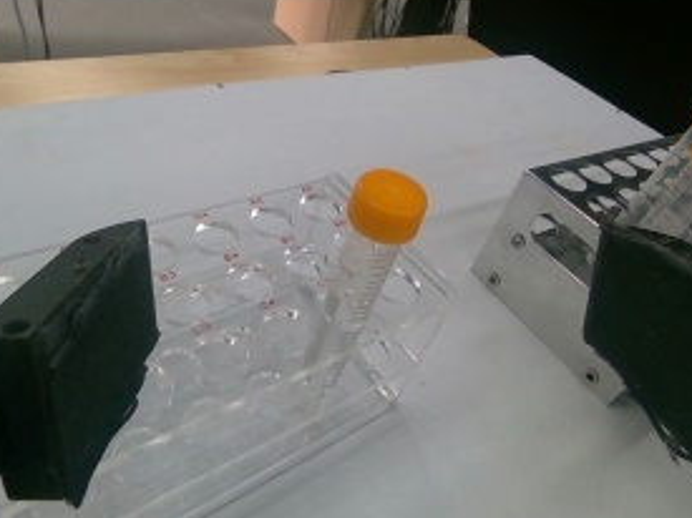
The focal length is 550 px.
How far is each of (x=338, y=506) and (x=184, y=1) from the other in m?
2.482

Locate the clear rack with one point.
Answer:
[197, 358]

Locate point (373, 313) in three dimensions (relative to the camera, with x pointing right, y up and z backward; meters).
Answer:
(0.009, -0.018, -0.188)

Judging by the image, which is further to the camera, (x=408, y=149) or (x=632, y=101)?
(x=632, y=101)

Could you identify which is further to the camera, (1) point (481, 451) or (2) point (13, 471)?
(1) point (481, 451)

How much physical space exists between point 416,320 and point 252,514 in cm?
9.2

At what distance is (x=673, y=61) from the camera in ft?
3.489

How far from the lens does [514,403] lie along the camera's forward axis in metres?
0.267

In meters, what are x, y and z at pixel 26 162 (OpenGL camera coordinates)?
(-0.185, 0.056, -0.303)

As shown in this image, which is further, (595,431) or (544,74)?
(544,74)

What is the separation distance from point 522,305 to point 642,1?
3.457 ft

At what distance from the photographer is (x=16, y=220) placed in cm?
27.0

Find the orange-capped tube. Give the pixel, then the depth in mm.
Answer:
(361, 272), 163 mm

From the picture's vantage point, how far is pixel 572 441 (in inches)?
10.21

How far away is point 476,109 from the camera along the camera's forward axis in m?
0.496

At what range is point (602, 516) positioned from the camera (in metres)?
0.235

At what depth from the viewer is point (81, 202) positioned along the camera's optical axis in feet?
0.955

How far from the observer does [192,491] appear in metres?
0.200

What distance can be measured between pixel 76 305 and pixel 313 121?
36.0 centimetres
